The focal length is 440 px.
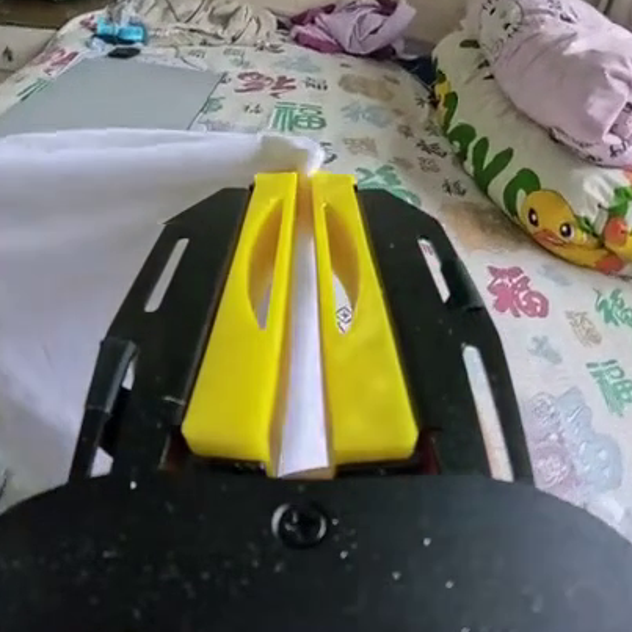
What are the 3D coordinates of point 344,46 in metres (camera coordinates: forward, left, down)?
(1.532, -0.121, -1.054)

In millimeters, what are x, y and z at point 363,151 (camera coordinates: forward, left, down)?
(1043, -120, -402)

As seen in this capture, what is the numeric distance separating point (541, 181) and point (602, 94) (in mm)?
217

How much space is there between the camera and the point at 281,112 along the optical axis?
111.6 centimetres

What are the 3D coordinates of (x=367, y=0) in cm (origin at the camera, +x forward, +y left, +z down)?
(151.7, -23.1, -128.5)

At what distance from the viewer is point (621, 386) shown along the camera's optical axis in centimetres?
66.2

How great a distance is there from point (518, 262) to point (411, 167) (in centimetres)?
37.3

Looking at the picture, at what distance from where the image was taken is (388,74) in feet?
4.821

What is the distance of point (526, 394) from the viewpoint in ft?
2.026

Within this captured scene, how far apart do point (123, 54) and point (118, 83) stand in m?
0.247

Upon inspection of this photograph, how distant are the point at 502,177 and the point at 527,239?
0.512 feet

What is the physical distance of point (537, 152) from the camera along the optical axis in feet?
2.819

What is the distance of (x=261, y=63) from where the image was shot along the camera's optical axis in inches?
52.64

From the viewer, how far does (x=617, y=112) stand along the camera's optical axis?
67.0 cm

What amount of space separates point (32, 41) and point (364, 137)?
54.98 inches

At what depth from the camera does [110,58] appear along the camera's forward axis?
1.163m

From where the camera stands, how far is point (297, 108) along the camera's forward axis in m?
1.148

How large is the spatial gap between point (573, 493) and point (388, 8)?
1.787 meters
